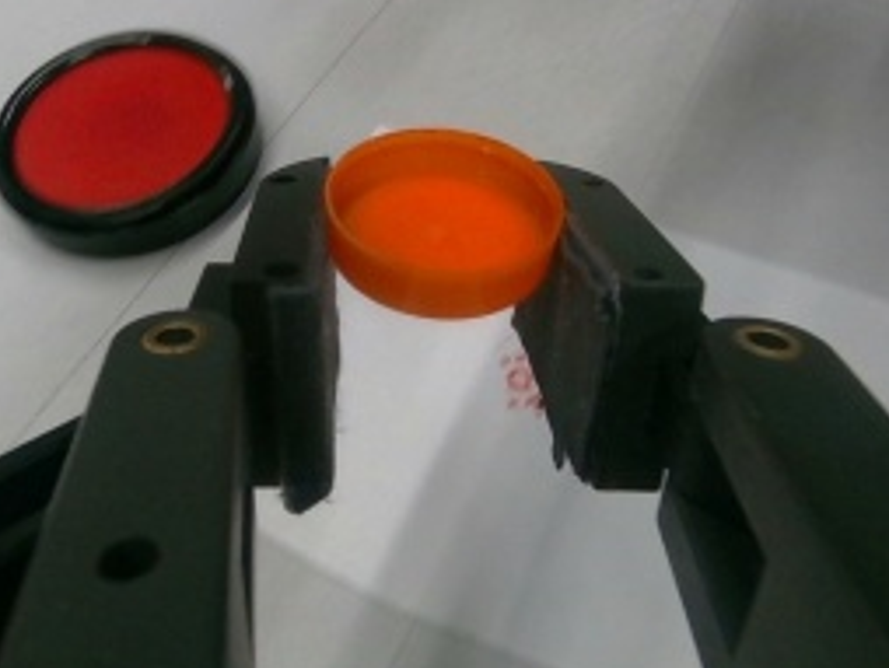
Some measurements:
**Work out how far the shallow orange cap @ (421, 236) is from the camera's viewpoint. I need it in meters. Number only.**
0.078

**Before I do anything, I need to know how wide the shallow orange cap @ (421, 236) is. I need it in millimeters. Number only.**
24

